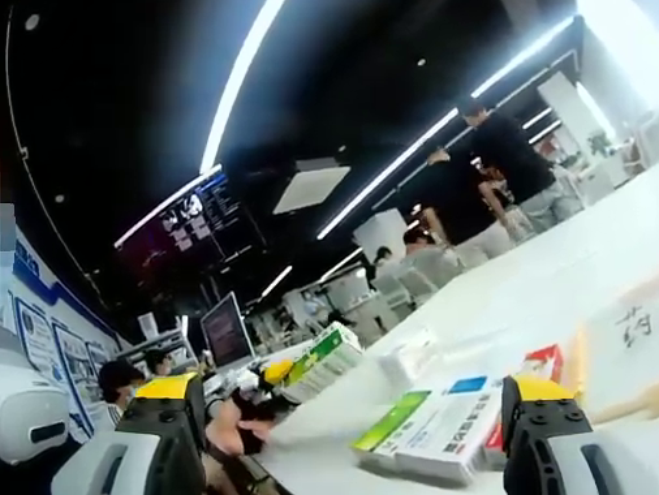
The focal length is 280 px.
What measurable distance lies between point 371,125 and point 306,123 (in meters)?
0.982

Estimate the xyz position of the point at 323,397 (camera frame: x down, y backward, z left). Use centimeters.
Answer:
(35.7, -58.7, 1.9)

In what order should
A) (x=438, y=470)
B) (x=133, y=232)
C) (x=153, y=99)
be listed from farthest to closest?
(x=153, y=99) > (x=133, y=232) > (x=438, y=470)

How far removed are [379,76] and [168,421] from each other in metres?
3.207

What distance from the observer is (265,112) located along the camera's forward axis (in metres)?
2.427

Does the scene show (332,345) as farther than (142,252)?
No

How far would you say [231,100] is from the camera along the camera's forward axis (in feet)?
5.742

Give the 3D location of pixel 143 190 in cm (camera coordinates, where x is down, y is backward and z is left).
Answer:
(-60.5, -237.2, 195.6)

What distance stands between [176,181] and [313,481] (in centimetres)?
296.0

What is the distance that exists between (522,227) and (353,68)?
2149 millimetres

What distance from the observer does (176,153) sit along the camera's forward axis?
2.223 m

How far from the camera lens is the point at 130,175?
208.7 centimetres

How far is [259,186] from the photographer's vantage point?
349.9cm

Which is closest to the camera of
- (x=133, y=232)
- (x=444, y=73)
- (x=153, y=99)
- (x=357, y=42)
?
(x=133, y=232)

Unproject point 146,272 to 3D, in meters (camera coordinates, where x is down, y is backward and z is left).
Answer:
(0.096, -0.943, 0.751)

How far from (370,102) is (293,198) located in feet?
5.509

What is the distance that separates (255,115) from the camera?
2400mm

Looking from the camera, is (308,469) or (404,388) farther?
(404,388)

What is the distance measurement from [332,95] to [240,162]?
4.096 feet

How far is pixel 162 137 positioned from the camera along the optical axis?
1976mm

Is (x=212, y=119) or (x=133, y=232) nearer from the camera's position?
(x=133, y=232)

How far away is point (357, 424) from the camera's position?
0.368m

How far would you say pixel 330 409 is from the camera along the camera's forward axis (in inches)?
19.14
